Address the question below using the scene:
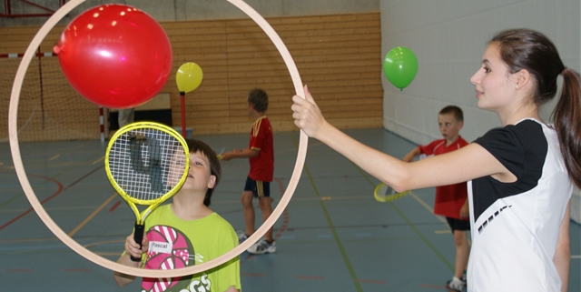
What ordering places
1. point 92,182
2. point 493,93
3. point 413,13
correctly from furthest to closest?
point 413,13 → point 92,182 → point 493,93

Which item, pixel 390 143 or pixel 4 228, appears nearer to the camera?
pixel 4 228

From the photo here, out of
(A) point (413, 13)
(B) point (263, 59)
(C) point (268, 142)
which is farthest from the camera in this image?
(B) point (263, 59)

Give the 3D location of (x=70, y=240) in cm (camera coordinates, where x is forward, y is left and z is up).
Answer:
(181, 75, -32)

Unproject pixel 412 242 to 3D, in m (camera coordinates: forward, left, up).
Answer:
(5.26, -1.21, -0.95)

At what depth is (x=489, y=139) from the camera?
161 cm

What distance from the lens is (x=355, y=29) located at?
15102 millimetres

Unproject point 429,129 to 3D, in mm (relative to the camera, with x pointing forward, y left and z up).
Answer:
(10805, -2825, 331)

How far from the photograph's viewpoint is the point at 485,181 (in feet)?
5.68

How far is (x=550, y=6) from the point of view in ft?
19.2

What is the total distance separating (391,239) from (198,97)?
1056cm

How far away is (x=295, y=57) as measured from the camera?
1500 cm

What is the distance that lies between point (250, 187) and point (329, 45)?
33.9ft

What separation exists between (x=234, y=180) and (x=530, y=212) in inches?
281

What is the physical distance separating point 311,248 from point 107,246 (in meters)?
2.09

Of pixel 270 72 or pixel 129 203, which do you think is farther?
pixel 270 72

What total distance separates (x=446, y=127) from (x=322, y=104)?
428 inches

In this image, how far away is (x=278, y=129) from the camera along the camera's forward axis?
15164 mm

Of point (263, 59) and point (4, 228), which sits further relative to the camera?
point (263, 59)

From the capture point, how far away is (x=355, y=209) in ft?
21.5

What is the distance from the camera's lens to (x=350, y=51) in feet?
49.9

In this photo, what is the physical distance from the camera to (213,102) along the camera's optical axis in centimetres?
1504

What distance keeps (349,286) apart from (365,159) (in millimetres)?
2921
